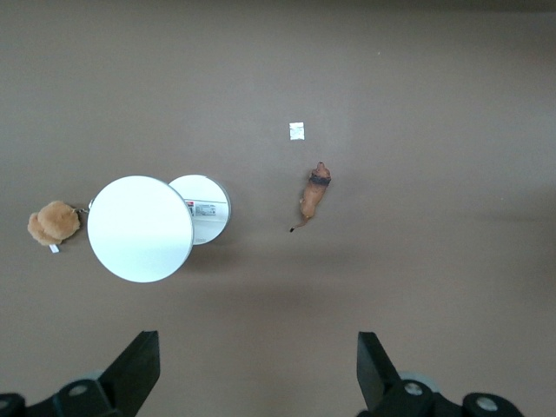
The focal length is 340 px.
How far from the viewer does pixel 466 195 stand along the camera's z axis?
606 millimetres

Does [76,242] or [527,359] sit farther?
[527,359]

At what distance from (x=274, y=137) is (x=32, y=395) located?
0.651m

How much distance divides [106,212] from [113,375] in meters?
0.284

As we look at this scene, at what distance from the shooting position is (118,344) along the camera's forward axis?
2.022 ft

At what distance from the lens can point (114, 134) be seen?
1.884 ft

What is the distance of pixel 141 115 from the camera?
57.2 cm

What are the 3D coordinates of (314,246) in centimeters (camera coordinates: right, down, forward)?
(6.0, 6.1, 60.8)

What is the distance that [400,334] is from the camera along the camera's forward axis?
0.631 meters

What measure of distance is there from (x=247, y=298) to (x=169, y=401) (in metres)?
0.251

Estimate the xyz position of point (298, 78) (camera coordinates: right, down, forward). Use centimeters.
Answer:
(3.0, -22.9, 57.4)

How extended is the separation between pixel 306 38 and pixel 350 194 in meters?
0.276

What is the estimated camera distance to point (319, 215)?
1.974ft

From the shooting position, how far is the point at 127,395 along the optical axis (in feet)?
0.391

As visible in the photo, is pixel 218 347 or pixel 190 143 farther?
pixel 218 347

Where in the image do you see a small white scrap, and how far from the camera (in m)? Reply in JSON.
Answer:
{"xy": [295, 130], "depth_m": 0.584}

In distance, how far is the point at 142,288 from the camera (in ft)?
1.991
